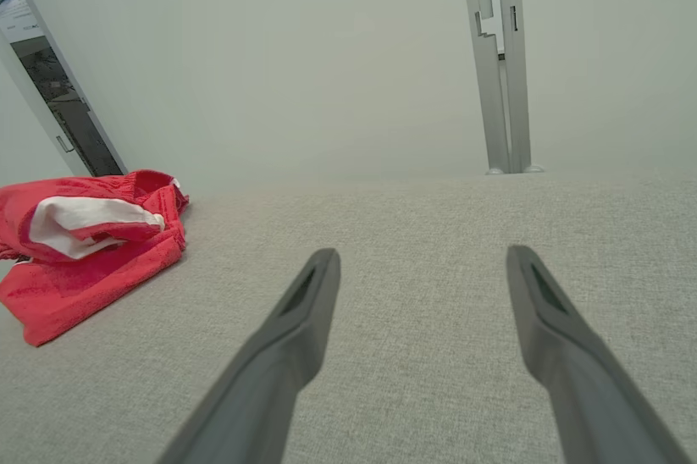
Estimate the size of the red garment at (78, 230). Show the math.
Physical size ≈ 21.2 cm
Edges: (4, 277), (168, 175)
Apparent size = √((168 - 4)² + (277 - 175)²) = 193 px
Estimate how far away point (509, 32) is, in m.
0.631
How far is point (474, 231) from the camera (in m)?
0.344
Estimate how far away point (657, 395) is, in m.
0.195
